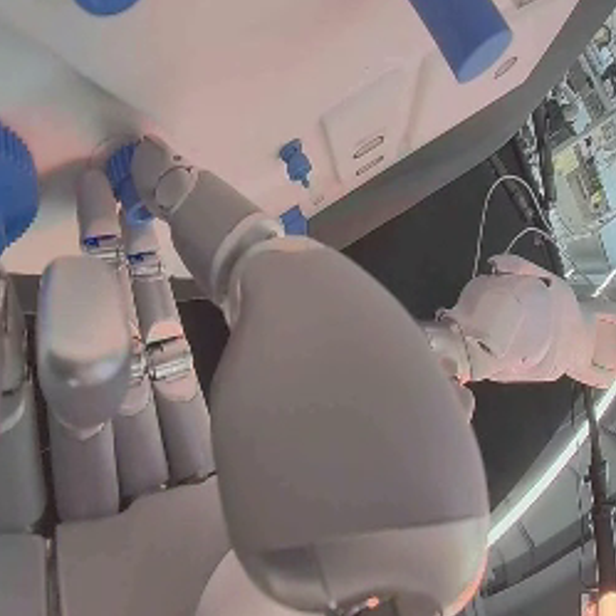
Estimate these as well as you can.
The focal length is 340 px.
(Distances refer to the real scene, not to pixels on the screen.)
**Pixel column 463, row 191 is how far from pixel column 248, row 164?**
~0.739 m

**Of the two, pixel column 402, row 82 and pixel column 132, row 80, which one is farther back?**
Pixel column 402, row 82 sits farther back.

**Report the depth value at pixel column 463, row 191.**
It's about 0.761 m away.

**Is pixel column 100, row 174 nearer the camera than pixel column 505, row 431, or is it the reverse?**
It looks like pixel column 100, row 174 is nearer.

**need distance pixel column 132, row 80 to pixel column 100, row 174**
Looks like 0.049 m.

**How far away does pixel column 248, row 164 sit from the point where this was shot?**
Approximately 0.169 m.

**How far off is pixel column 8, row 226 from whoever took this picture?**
Roughly 0.078 m.

